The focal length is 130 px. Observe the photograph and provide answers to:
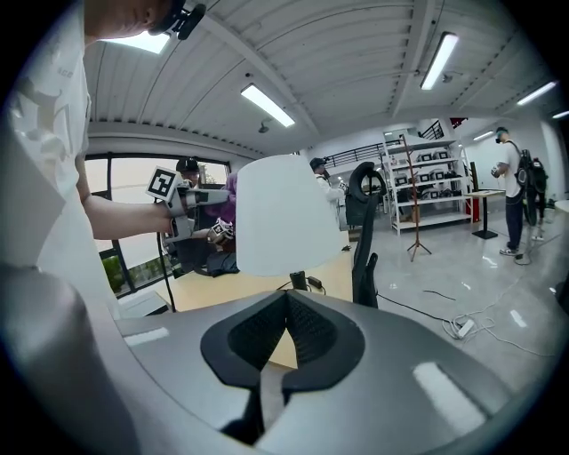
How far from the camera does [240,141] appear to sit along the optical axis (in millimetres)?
2871

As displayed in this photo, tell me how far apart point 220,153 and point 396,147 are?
379.9cm

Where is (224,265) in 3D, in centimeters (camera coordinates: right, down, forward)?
(-34.3, 23.2, 68.8)

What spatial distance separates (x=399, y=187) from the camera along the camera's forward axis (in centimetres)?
220.1

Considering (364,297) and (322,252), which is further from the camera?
(364,297)

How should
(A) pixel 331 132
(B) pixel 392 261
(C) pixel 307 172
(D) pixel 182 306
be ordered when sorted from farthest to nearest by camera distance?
(A) pixel 331 132, (B) pixel 392 261, (D) pixel 182 306, (C) pixel 307 172

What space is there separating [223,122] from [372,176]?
2.709 m

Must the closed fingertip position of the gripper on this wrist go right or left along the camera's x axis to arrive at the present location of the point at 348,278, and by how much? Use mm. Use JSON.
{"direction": "right", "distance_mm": 219}

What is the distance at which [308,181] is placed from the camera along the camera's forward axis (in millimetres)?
201

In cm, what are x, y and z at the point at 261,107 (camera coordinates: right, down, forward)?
(-34.3, -161.8, 152.1)

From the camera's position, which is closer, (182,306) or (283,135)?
(182,306)

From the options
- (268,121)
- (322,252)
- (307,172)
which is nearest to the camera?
(322,252)

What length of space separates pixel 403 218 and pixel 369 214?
310.3 centimetres

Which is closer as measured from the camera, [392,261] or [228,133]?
[392,261]

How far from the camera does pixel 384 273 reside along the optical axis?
4.612ft

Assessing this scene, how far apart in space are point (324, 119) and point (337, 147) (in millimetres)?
4327

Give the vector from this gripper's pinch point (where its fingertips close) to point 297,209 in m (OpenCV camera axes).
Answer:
(0.022, -0.072, 0.076)

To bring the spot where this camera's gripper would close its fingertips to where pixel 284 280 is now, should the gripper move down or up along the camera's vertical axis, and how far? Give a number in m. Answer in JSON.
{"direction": "down", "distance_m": 0.175}

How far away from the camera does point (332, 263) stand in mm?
554

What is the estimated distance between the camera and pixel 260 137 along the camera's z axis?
2.908m

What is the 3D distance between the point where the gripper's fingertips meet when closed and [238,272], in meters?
0.655

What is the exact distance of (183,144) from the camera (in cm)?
192.7

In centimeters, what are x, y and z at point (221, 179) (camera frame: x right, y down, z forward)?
(-157.3, -106.2, 300.8)

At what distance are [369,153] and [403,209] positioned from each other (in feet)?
17.135

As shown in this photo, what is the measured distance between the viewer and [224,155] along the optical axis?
2818 millimetres

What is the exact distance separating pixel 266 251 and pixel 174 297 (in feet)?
2.140

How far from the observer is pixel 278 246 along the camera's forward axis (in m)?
0.172
